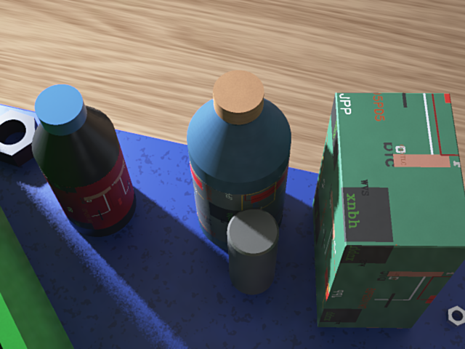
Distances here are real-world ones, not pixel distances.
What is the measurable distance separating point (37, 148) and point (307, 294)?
22.3 cm

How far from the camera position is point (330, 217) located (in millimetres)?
441

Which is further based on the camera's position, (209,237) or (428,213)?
(209,237)

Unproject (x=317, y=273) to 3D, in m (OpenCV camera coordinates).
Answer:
(0.063, 0.073, 0.520)

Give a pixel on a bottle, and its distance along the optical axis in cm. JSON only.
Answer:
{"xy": [237, 154], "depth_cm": 42.9}

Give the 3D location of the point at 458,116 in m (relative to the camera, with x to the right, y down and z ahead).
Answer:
(0.429, -0.109, 1.326)

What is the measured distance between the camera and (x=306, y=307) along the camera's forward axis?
522 millimetres

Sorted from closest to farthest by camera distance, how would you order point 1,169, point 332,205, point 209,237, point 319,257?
point 332,205
point 319,257
point 209,237
point 1,169

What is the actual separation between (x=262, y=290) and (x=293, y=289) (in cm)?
2.5

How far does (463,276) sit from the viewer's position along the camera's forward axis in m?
0.531

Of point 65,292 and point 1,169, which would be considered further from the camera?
point 1,169

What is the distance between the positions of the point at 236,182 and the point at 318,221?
0.099 meters

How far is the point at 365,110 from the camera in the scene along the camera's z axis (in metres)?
0.414

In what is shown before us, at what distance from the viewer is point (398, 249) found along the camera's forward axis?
14.84 inches

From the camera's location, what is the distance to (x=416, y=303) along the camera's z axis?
18.11 inches

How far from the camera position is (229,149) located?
16.84 inches

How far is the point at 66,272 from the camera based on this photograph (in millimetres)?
537

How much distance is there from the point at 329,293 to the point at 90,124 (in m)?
0.188
